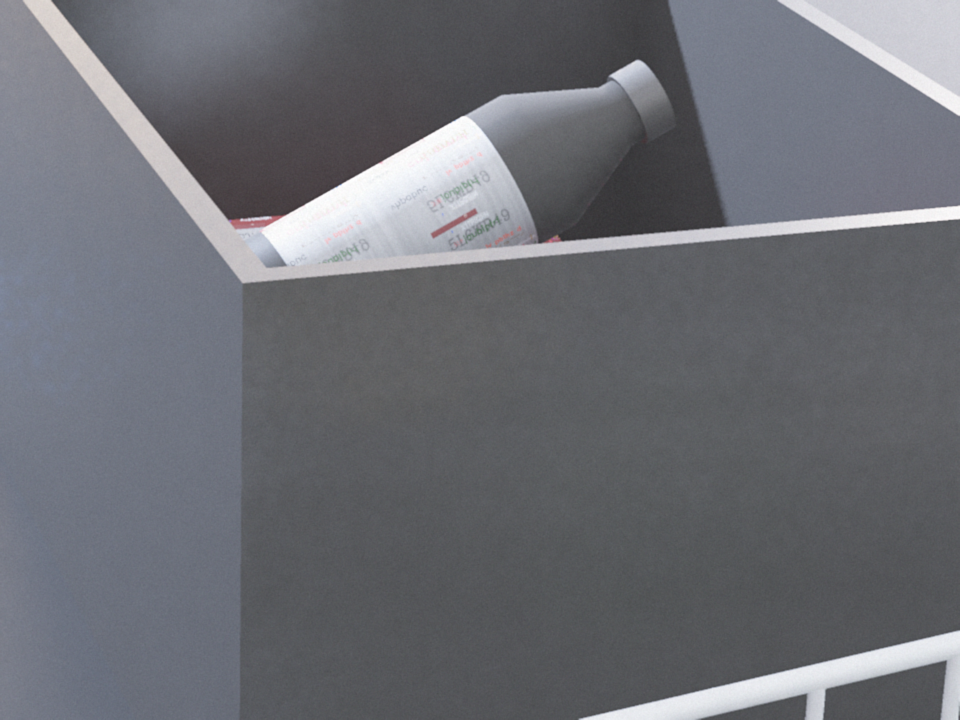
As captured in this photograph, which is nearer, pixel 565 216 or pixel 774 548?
pixel 774 548

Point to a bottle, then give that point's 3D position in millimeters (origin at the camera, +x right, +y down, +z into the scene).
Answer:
(480, 178), at (0, -69, 1165)

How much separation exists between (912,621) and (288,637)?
22.1 centimetres

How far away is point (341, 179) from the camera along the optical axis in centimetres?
133.9

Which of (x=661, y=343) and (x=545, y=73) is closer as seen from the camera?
(x=661, y=343)

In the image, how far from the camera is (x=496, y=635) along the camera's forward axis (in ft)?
3.23

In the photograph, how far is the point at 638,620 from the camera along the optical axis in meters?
1.00

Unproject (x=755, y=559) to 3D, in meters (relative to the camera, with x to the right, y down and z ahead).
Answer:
(0.090, 0.065, 1.008)

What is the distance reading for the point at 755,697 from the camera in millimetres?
887

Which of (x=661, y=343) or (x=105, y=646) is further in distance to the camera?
(x=105, y=646)

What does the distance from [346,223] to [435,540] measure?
227 mm

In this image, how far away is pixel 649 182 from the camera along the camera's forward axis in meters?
1.37

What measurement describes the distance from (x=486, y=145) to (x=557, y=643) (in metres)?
0.25

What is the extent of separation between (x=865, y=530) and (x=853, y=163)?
0.663 feet

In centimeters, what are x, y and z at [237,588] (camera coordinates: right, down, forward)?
(-7.5, 7.1, 95.1)

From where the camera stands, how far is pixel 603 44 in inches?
53.43

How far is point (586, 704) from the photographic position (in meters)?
1.01

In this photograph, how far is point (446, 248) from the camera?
1164 millimetres
